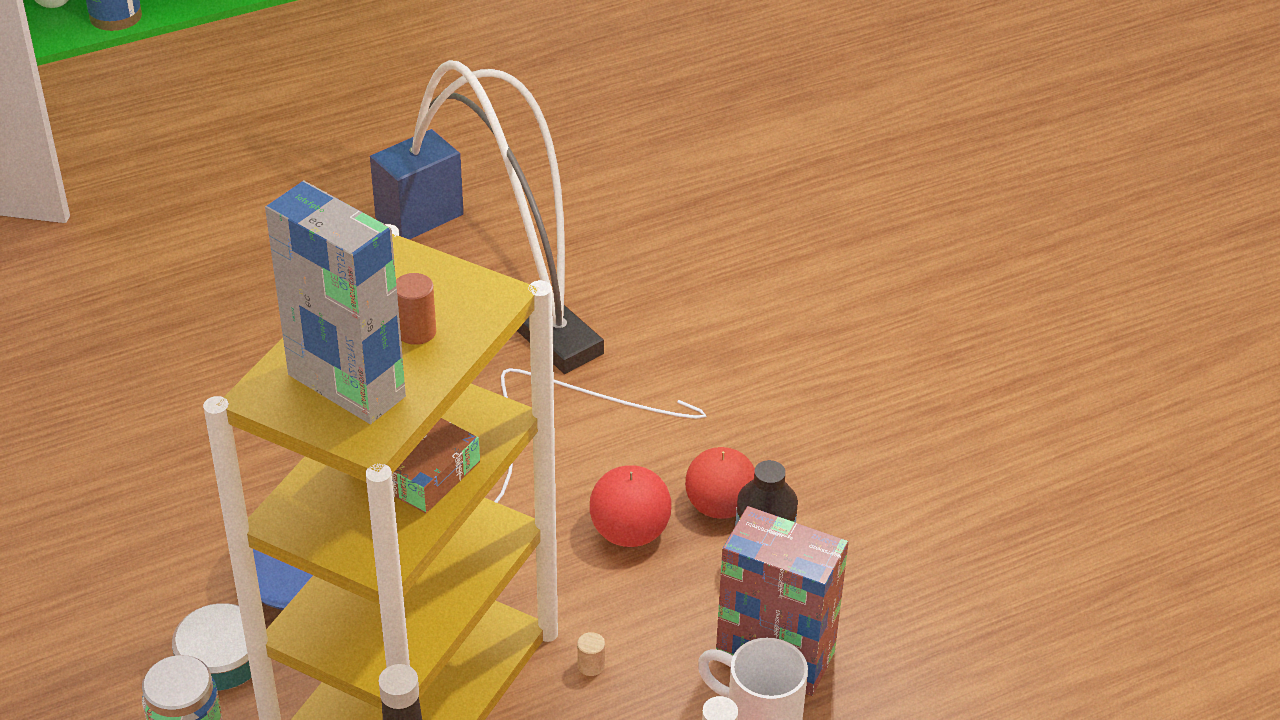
Depth estimate for pixel x=510, y=628, please.
Options: 2.01 m | 1.05 m
Answer: 2.01 m
Depth of the cylinder @ x=591, y=654 from the viewer?
Options: 0.95 m | 1.96 m | 0.46 m
Answer: 1.96 m
How far from pixel x=510, y=628 is the mug @ x=761, y=676?
Options: 0.63 m | 0.25 m | 0.39 m | 0.16 m
Answer: 0.25 m
Which is nearest the camera out of the mug @ x=761, y=676 and pixel x=684, y=362?
Options: the mug @ x=761, y=676 | pixel x=684, y=362
Answer: the mug @ x=761, y=676
What's the depth to pixel x=469, y=678?
Options: 0.70 m | 1.17 m | 1.96 m | 0.42 m
Answer: 1.96 m
